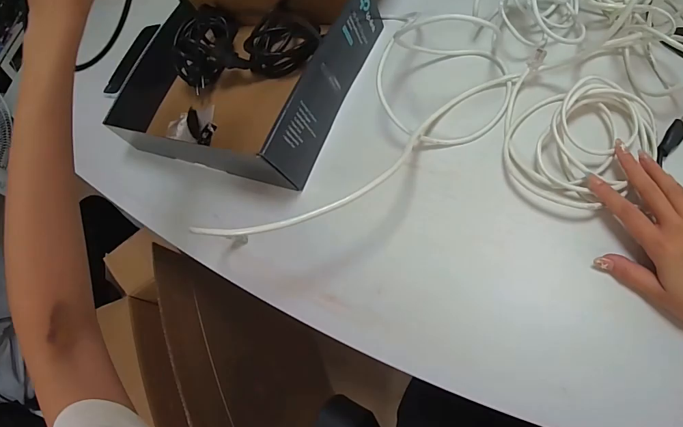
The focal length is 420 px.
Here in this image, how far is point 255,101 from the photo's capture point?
51.6 cm

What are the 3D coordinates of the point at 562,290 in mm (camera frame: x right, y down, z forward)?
(170, 61, 291)

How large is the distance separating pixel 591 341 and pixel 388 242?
19.2 cm

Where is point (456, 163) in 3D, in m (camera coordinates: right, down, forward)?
(0.105, -0.046, 0.373)

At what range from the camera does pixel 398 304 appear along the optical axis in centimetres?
34.1

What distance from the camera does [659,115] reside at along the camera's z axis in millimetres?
311

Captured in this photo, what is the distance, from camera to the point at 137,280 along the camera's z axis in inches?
31.93

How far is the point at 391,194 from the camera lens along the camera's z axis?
1.266ft

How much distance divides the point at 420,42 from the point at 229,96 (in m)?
0.26

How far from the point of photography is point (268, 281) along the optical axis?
39.9 centimetres

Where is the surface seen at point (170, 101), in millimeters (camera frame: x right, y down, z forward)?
(-264, -163, 577)

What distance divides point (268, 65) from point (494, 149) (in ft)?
1.02

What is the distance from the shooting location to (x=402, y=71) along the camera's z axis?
1.431 ft

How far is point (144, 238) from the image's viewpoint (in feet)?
2.53

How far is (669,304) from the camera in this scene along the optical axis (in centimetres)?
23.8
